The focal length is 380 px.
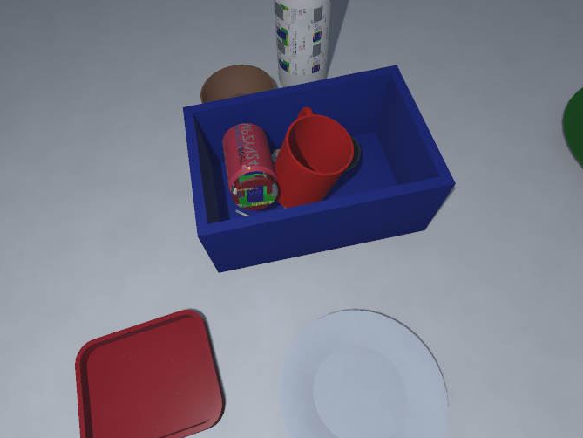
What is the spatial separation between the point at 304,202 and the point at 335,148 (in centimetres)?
8.1

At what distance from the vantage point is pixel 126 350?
0.474 meters

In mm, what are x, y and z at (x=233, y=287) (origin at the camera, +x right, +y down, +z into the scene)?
(-81, 95, 514)

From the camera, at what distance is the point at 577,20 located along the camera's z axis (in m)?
0.744

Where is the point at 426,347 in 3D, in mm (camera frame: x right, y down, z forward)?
(162, 154, 455)

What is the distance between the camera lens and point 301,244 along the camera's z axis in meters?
0.500

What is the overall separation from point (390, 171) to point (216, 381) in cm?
39.3

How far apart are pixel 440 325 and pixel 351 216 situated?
182mm

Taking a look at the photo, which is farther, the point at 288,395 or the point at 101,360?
the point at 101,360

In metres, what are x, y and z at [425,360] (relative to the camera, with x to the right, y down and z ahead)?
(0.159, 0.168, 0.450)

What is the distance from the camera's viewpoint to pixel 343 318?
0.475 m

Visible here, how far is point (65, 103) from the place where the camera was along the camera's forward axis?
2.264 ft

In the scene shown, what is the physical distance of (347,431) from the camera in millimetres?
426

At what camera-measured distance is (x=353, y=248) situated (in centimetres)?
53.8

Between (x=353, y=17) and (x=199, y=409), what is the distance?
749 mm

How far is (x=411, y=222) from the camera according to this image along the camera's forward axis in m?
0.512

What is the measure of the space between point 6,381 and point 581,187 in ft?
2.754

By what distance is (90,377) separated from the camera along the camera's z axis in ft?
1.504

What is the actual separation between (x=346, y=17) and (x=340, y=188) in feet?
1.337
